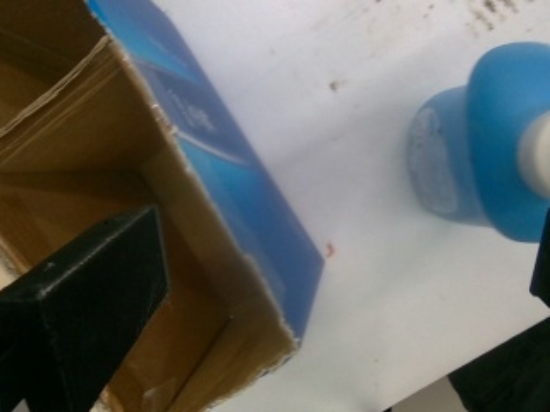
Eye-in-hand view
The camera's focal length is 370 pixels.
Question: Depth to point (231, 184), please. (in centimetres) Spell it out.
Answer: Nineteen centimetres.

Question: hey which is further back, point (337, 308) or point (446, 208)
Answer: Point (337, 308).

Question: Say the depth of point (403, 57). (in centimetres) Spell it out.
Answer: Twenty-nine centimetres.

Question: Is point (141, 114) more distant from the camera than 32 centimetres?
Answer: No.

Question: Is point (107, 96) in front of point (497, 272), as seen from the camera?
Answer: Yes.

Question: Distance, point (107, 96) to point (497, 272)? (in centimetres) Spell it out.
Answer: Thirty centimetres.

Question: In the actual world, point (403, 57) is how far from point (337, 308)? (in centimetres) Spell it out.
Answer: Twenty-one centimetres.

